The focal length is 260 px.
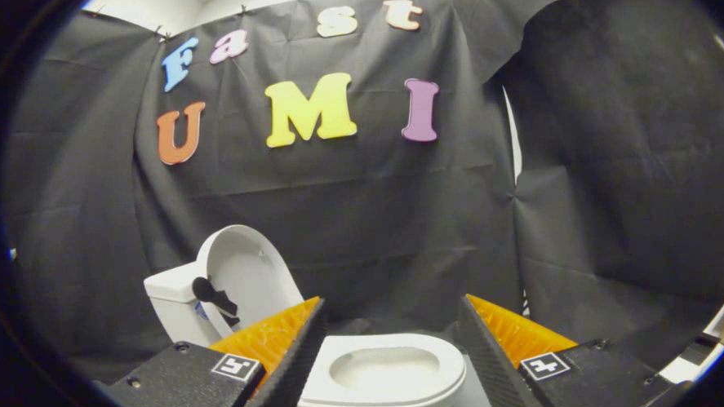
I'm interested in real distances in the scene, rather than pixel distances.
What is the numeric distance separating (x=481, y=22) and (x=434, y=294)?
4.574 ft

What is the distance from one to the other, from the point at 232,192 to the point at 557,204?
3.962ft

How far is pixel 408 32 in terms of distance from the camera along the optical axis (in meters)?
0.922

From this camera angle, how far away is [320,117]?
98.2 cm

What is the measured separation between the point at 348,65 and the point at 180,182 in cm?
95.8

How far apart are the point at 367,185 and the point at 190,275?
792 millimetres

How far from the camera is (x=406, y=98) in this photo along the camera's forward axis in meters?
0.979

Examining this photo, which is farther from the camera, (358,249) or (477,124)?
(358,249)

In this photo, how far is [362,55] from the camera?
3.089ft

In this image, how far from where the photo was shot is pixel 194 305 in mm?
339

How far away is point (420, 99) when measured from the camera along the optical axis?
0.964 metres

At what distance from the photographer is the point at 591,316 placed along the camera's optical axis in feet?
1.373

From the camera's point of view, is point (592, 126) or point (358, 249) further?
point (358, 249)

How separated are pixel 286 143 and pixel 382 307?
0.948 meters

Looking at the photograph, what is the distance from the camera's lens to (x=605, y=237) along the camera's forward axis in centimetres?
42.3

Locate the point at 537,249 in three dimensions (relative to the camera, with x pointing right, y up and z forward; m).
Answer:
(0.556, -0.177, 0.694)

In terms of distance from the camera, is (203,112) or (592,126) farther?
(203,112)

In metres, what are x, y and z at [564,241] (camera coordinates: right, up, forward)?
(0.577, -0.133, 0.584)

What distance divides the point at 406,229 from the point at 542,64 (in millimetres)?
896

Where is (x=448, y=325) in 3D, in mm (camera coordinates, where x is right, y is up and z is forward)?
(403, -696, 1108)

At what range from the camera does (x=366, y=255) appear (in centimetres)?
111.9
